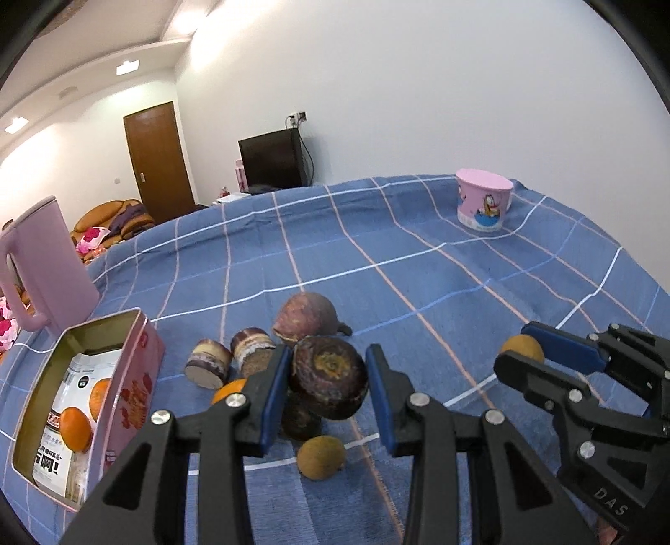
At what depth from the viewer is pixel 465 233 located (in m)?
0.351

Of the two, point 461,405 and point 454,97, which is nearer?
point 461,405

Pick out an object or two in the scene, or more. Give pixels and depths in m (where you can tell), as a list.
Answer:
- open pink tin (126,398): 0.133 m
- dark purple fruit (329,377): 0.104 m
- orange (229,390)

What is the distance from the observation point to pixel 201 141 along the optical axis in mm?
2791

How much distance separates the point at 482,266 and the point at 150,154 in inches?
177.68

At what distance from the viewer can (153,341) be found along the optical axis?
0.656 feet

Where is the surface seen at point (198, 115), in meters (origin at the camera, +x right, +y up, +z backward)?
(-1.719, 2.270, -2.529)

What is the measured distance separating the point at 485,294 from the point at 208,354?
10.10 inches

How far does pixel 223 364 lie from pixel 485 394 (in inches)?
7.51

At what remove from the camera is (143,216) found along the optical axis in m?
2.554

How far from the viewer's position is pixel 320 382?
10.2 cm

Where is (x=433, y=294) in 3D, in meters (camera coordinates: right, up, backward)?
(0.105, -0.008, -0.239)

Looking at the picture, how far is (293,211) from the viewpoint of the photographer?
0.391m

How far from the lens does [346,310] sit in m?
0.239

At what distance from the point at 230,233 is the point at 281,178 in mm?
1499

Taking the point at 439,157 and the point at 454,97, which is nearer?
the point at 454,97

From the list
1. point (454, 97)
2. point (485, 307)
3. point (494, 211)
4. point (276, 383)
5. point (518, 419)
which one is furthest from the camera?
point (454, 97)

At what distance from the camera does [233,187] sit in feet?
8.829
